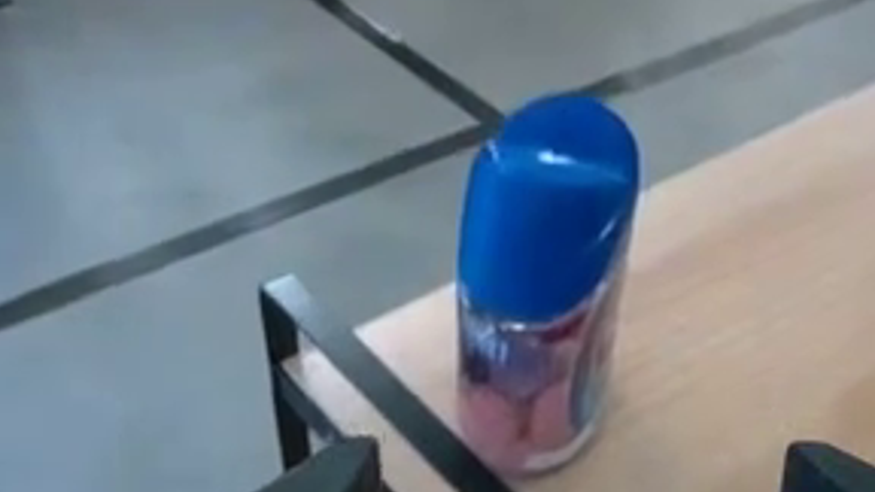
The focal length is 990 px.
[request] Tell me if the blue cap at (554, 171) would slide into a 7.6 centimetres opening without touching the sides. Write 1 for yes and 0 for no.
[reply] 1
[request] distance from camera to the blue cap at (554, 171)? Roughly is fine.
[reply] Somewhere near 23 centimetres.
